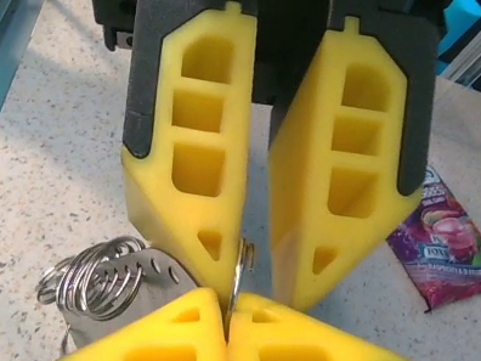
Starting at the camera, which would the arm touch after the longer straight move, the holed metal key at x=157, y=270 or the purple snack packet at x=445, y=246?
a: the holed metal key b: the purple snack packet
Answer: b
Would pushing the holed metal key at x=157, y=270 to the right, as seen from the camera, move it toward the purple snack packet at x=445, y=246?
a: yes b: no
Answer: a
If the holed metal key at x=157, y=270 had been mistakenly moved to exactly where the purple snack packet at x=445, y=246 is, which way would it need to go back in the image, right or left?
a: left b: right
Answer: a
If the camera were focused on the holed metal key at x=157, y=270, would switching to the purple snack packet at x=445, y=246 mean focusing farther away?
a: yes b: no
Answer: a
